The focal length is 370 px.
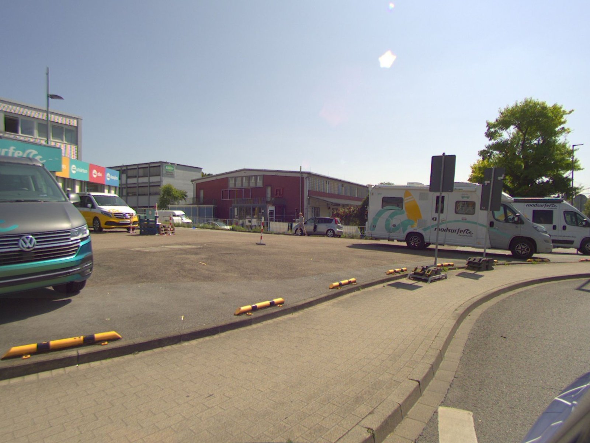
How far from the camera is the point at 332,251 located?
12.7 meters

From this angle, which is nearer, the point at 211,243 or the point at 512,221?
the point at 211,243

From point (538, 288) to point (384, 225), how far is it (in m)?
7.87

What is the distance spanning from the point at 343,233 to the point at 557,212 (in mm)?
13344

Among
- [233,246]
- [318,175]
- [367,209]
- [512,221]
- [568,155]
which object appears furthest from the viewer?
[318,175]

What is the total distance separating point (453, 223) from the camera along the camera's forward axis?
49.6ft

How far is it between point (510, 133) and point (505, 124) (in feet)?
7.77

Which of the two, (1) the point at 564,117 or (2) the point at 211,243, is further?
(1) the point at 564,117

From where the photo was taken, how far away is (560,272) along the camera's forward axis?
1089 centimetres

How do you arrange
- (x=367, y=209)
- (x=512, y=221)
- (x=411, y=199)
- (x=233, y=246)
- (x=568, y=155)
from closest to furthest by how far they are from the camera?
1. (x=233, y=246)
2. (x=512, y=221)
3. (x=411, y=199)
4. (x=367, y=209)
5. (x=568, y=155)

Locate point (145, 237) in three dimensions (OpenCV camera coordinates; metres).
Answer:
(-5.61, 0.58, 13.39)

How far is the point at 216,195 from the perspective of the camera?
189ft

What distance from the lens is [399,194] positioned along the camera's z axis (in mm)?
16123

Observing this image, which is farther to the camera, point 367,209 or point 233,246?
point 367,209

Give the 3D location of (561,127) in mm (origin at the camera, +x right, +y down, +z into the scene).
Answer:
(28720, -9746, 41339)

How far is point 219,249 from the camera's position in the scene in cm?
978

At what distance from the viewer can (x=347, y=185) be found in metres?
62.9

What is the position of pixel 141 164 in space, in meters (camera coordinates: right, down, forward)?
(-28.63, -10.29, 66.46)

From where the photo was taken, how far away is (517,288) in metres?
8.83

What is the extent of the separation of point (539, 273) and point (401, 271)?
423 centimetres

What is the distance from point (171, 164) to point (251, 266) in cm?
6311

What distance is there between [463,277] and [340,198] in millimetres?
48811

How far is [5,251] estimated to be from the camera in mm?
3956
